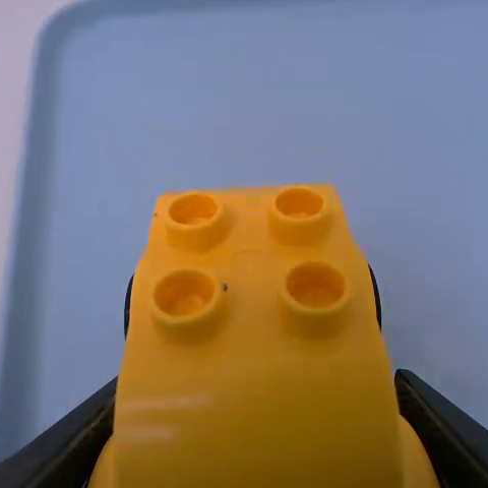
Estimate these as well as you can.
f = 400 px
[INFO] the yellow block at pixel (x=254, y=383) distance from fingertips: 4 centimetres
